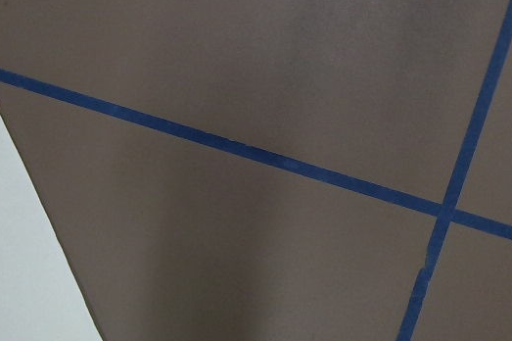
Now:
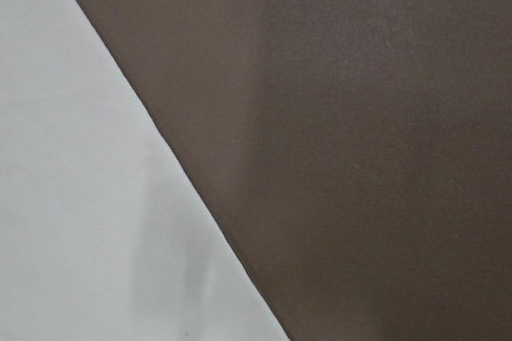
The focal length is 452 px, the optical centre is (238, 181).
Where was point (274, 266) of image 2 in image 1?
[110, 320]
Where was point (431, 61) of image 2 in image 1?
[202, 228]
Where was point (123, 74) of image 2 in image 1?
[42, 203]
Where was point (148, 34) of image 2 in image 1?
[58, 183]
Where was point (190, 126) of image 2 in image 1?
[75, 239]
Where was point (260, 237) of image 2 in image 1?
[105, 304]
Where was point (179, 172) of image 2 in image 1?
[66, 263]
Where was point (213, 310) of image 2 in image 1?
[75, 339]
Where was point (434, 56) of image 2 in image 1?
[203, 226]
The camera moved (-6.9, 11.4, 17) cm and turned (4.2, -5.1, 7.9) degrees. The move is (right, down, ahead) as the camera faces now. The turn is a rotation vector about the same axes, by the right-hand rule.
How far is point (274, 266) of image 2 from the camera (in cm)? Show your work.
Same point in image 1: (110, 320)
Lens distortion: small
Corrected for the turn = (110, 320) rotated by (-4.2, 5.1, -7.9) degrees = (172, 368)
Shift in x = 172 - 274 = -102 px
Pixels from centre = 172 - 238 = -66 px
Depth = (focal length * move right - pixels from centre * move ahead) / shift = (452 * (-6.9) - (-66) * 17) / (-102) = (-3118.8 - (-1122)) / (-102) = -1996.8 / (-102) = 19.6 cm
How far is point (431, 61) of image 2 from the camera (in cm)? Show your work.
Same point in image 1: (202, 228)
Lens distortion: small
Corrected for the turn = (202, 228) rotated by (-4.2, 5.1, -7.9) degrees = (251, 263)
Shift in y = 263 - 61 = 202 px
Pixels from centre = 263 - 181 = 82 px
Depth = (focal length * move down - pixels from centre * move ahead) / shift = (452 * 11.4 - 82 * 17) / 202 = (5152.8 - 1394) / 202 = 3758.8 / 202 = 18.6 cm
